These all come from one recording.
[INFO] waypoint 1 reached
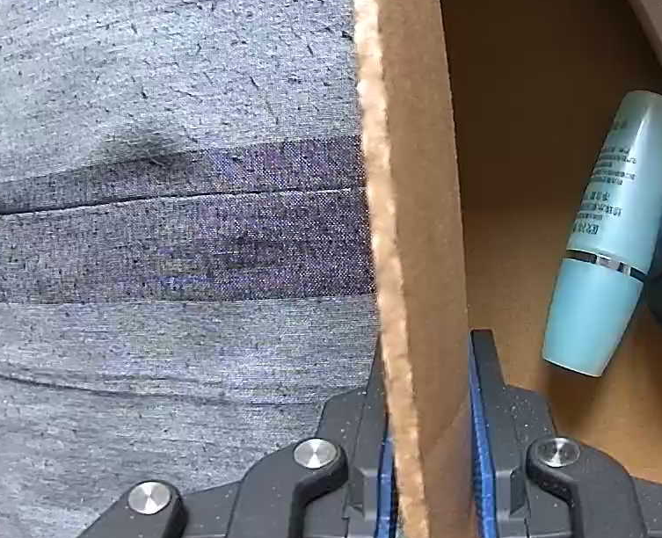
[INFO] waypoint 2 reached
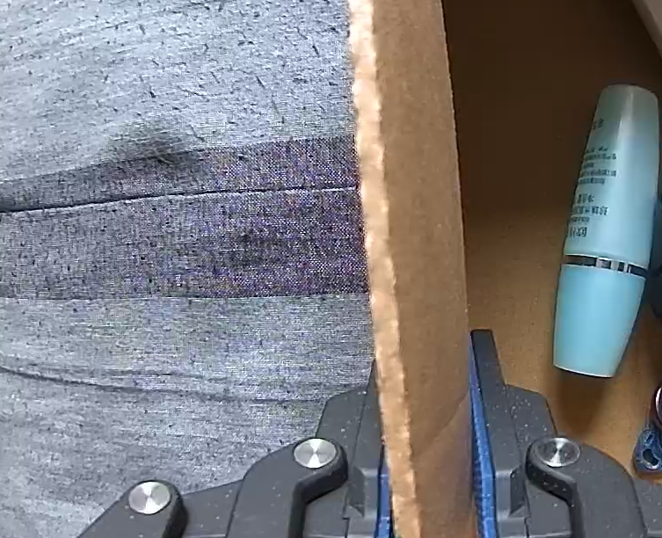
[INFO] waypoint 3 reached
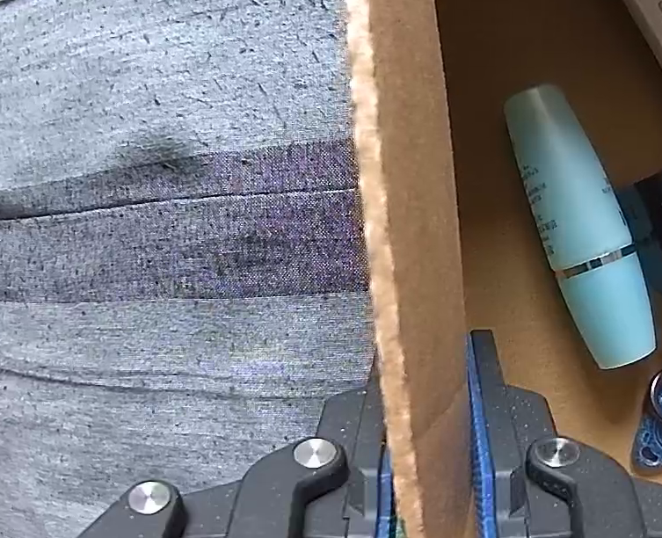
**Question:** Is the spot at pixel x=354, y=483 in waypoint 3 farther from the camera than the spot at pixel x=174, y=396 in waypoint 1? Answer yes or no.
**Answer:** no

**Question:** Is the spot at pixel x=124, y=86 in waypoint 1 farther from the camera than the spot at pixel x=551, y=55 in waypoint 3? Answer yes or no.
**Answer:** yes

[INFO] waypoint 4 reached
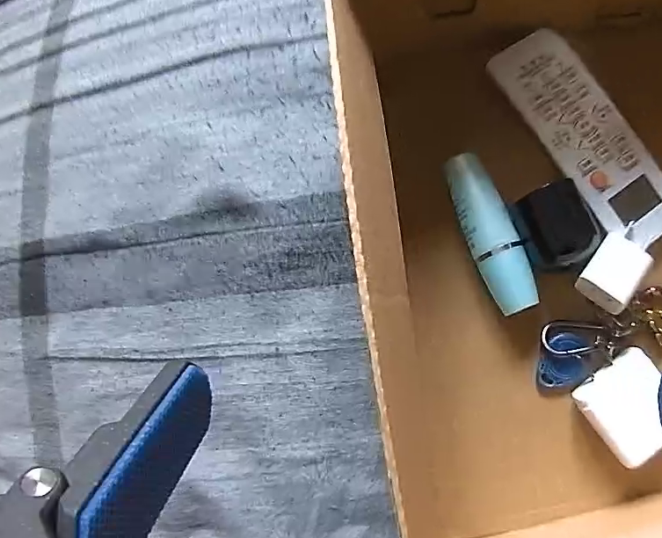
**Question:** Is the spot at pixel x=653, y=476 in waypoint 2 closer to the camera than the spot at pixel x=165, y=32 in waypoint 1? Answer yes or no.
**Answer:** yes

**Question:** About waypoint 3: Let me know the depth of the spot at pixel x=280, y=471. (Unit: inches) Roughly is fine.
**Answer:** 3

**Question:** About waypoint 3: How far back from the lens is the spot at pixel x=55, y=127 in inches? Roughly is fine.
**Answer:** 9

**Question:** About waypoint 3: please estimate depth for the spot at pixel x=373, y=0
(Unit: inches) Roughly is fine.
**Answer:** 3

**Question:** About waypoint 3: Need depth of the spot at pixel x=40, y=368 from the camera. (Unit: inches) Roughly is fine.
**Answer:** 9

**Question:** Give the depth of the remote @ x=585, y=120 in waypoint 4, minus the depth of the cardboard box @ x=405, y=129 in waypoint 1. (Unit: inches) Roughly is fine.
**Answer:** 7

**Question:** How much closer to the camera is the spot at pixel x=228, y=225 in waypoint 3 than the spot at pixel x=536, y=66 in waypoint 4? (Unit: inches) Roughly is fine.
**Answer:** 3

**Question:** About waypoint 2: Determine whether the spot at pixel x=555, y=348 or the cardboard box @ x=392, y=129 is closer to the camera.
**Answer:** cardboard box @ x=392, y=129

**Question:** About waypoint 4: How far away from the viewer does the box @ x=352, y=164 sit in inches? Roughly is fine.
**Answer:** 7

